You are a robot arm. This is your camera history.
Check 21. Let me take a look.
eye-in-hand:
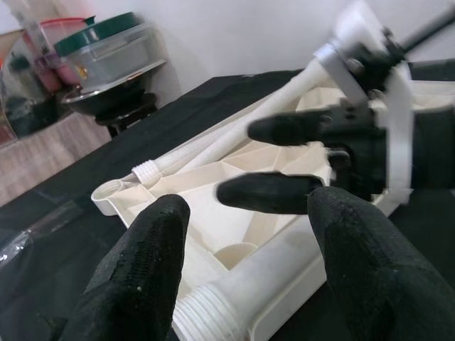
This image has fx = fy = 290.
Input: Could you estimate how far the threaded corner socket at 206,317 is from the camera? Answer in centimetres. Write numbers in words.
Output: Nineteen centimetres
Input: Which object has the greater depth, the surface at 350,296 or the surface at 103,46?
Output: The surface at 103,46
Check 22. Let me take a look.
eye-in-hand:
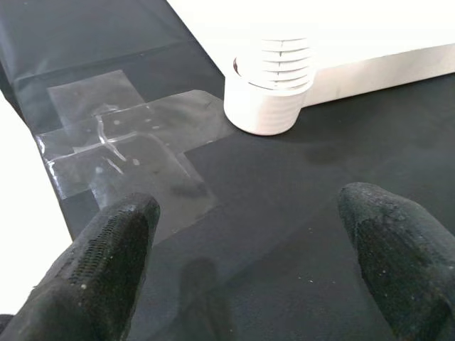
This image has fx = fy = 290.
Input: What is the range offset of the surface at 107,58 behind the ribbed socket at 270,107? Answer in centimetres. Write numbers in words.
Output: Seven centimetres
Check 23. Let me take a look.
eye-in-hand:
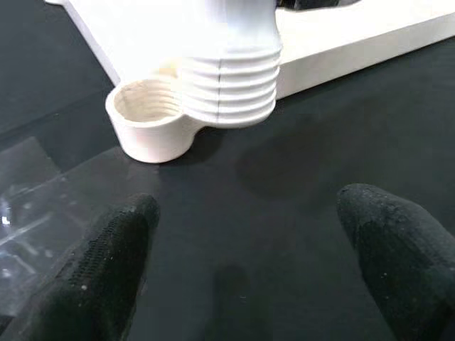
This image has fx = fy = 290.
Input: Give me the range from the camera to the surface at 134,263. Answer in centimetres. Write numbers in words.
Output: Eight centimetres
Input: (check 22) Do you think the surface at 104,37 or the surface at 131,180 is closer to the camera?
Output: The surface at 131,180
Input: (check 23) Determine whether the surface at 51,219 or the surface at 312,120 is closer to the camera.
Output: The surface at 51,219
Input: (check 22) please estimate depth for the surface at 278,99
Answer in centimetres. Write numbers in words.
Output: Nineteen centimetres
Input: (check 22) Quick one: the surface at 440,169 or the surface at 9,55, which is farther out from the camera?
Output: The surface at 9,55
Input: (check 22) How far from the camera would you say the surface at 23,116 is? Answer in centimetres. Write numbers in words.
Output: Twenty-two centimetres
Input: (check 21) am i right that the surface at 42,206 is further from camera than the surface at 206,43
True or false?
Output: False
